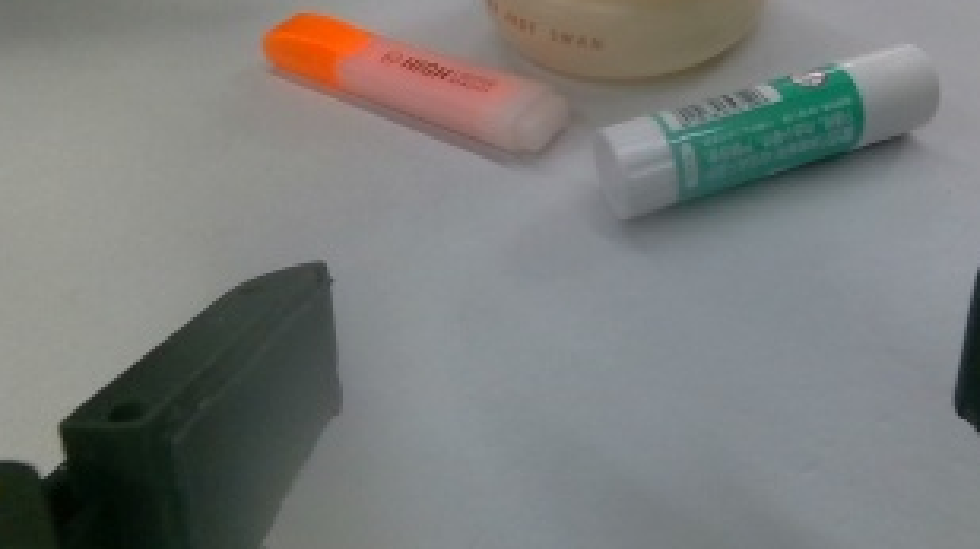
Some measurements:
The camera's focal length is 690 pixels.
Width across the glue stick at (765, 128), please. Around 0.9 inches, I'd say.
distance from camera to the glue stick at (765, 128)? Its depth is about 7.1 inches.
